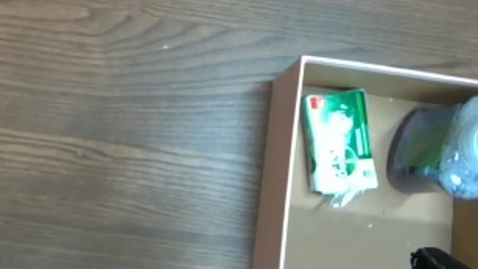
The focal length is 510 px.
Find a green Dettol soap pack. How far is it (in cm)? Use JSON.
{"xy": [337, 131], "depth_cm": 44.4}
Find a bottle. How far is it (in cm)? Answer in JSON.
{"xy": [461, 145], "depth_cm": 36.9}
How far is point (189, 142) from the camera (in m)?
0.462
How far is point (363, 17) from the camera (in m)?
0.496
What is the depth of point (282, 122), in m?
0.419
